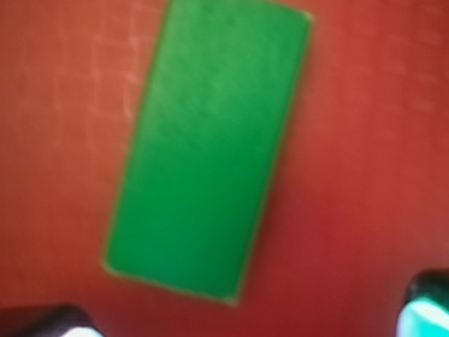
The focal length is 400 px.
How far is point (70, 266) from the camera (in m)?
0.09
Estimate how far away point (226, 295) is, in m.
0.08
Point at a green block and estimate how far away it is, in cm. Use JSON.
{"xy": [230, 46], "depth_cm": 7.7}
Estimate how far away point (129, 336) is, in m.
0.10
